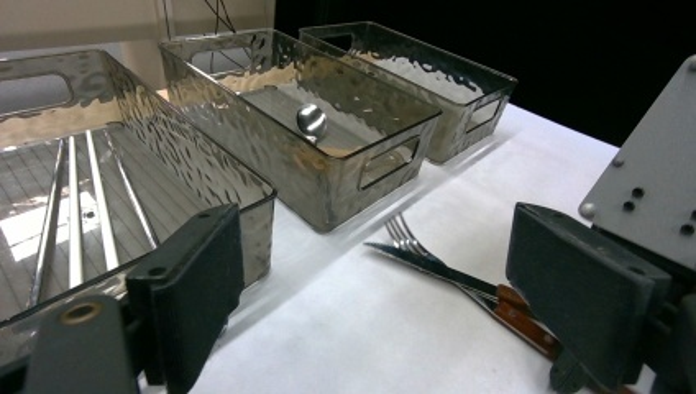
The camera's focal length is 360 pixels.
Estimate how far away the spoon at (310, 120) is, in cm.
40.4
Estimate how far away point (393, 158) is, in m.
0.352
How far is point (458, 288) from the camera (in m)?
0.275
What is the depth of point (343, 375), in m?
0.210
